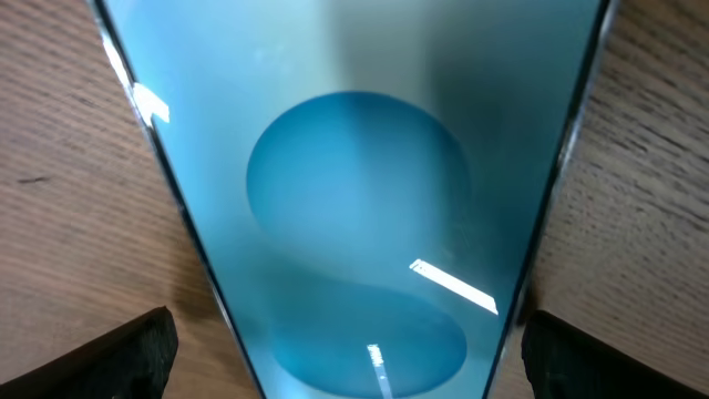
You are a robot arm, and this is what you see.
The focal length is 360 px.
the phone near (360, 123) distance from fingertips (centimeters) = 5.6
